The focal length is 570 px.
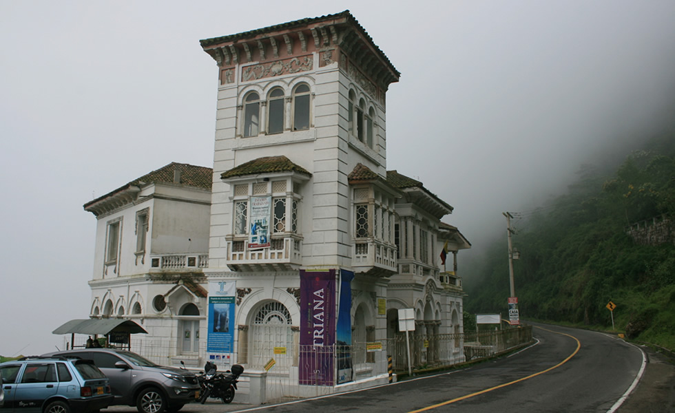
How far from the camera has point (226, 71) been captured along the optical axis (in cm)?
2341

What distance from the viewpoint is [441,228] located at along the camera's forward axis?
34.3 metres

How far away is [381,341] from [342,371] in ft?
8.63

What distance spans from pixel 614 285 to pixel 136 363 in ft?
180

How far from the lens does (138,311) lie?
2700cm

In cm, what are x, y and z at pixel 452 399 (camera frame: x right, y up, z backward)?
(306, -512, -1504)

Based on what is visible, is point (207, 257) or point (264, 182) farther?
point (207, 257)

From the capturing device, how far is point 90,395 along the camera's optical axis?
1270cm

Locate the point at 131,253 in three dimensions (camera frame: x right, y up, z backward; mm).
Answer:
(-10207, -2335, -28078)

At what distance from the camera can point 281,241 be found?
787 inches

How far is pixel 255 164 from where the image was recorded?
2127 cm

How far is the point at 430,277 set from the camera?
2867 centimetres

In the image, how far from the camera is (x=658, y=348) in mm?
32719

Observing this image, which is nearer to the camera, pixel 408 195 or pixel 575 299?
pixel 408 195

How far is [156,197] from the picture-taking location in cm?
2675

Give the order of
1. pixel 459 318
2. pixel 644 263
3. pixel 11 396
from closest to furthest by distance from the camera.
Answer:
pixel 11 396 → pixel 459 318 → pixel 644 263

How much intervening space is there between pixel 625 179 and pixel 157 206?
6346 cm

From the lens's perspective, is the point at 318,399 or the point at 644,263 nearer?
the point at 318,399

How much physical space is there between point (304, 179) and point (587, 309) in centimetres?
4995

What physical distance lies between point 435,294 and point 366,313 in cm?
952

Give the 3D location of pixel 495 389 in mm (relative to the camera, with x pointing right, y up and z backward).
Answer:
(4770, -5539, -17125)

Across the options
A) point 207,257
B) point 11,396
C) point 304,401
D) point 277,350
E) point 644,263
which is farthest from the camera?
point 644,263

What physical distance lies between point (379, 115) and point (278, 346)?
11.1 meters
